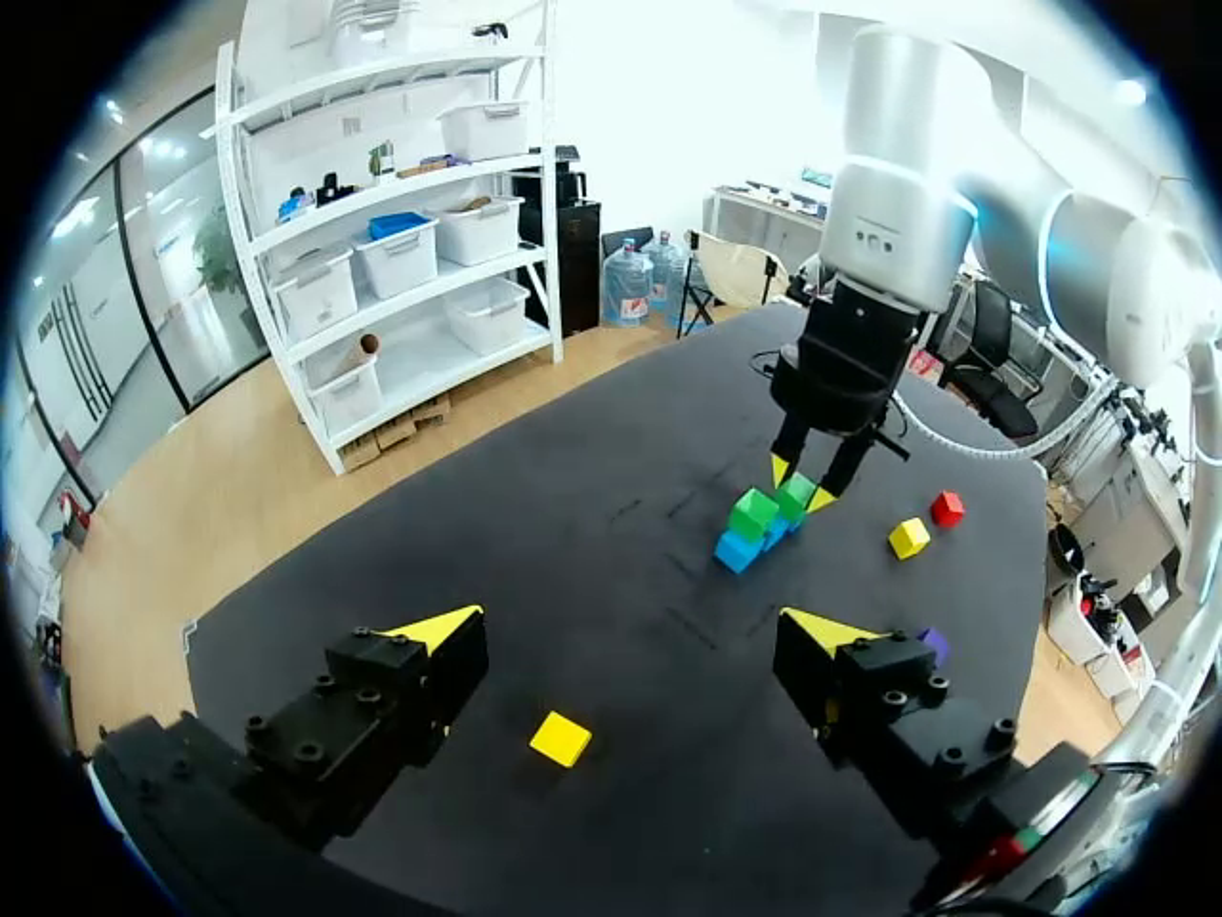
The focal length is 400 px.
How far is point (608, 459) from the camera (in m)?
0.431
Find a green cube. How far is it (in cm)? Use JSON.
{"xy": [753, 514], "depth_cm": 31.6}
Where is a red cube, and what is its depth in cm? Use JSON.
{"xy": [948, 507], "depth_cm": 36.4}
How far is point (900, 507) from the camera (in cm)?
39.9
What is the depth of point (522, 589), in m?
0.323
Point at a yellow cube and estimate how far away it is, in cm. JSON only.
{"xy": [562, 740], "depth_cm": 21.7}
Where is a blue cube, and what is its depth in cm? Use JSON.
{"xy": [736, 553], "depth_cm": 33.2}
